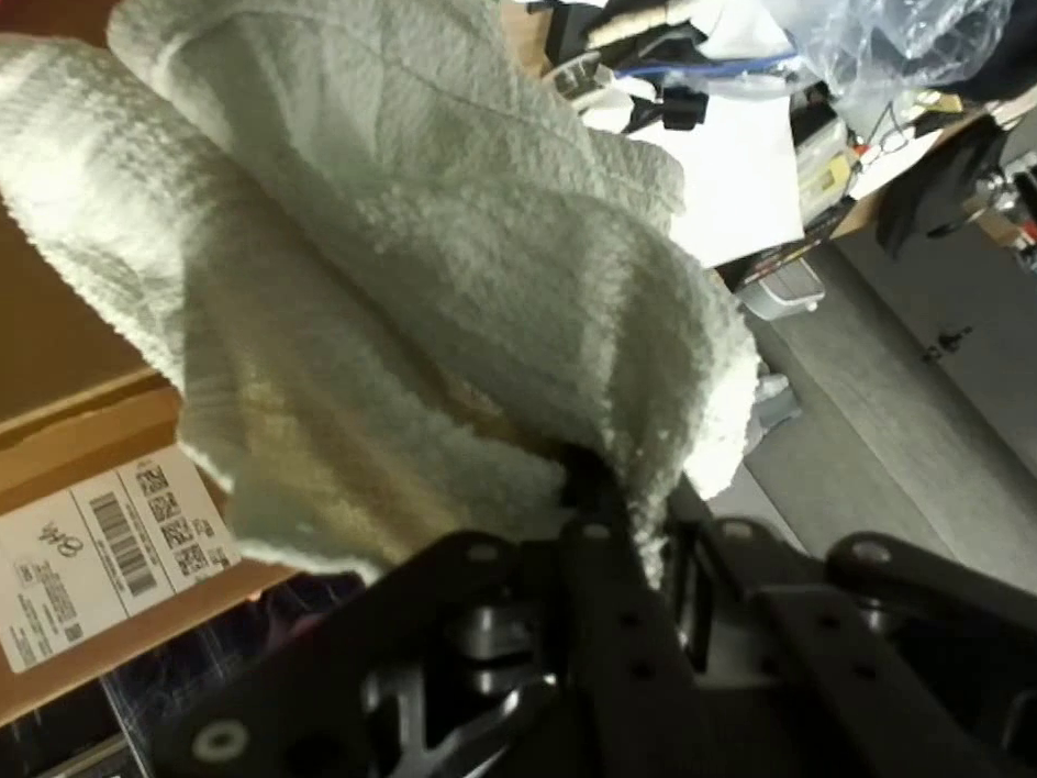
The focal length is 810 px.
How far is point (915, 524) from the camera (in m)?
2.778
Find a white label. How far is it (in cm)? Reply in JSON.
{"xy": [97, 558], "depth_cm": 53.3}
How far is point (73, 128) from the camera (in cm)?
15.3
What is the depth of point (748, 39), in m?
0.681
